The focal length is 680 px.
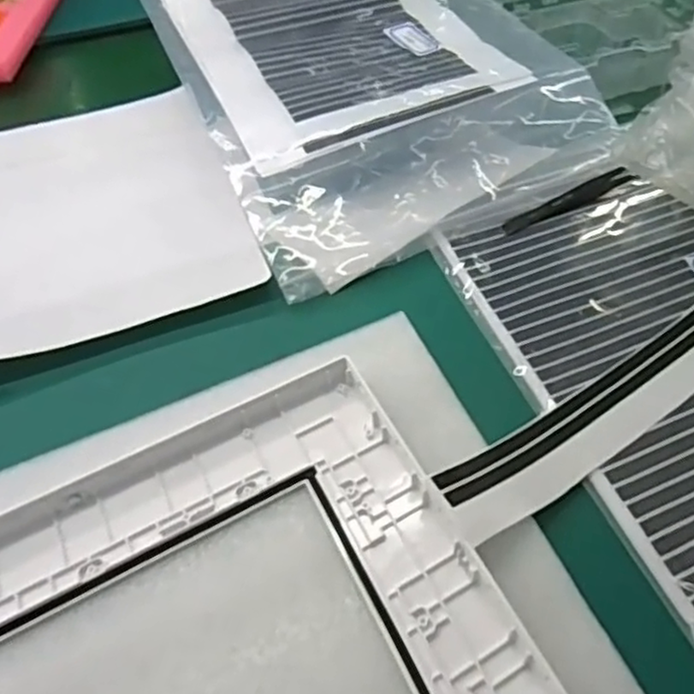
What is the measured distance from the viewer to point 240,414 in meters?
0.373

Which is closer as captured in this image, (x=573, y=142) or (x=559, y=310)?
(x=559, y=310)

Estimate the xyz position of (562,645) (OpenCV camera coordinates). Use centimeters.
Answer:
(9.3, 12.7, 30.1)

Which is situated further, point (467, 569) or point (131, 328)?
point (131, 328)

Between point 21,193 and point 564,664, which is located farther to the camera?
point 21,193

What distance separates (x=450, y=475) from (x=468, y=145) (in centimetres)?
25.8

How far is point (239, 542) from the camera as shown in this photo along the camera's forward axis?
0.346 meters

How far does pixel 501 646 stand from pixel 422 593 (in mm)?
40

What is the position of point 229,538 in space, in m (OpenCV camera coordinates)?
(-0.054, 0.090, 0.348)

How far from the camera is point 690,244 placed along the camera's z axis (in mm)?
445

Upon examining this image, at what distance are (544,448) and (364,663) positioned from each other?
0.441 ft

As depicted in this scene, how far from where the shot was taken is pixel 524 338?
0.412 m

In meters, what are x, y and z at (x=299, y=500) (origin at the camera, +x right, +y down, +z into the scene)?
(-0.022, 0.075, 0.354)

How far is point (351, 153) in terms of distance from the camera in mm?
477

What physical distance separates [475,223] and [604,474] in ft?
0.650

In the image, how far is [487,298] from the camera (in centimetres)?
43.6

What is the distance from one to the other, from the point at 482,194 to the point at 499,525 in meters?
0.245

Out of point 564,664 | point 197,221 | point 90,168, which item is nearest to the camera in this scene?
point 564,664

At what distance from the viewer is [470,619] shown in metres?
0.309

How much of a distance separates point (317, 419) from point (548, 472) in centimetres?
12.4

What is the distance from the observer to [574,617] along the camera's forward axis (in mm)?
310

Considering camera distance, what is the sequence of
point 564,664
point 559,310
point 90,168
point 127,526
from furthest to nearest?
1. point 90,168
2. point 559,310
3. point 127,526
4. point 564,664

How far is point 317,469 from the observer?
0.361m
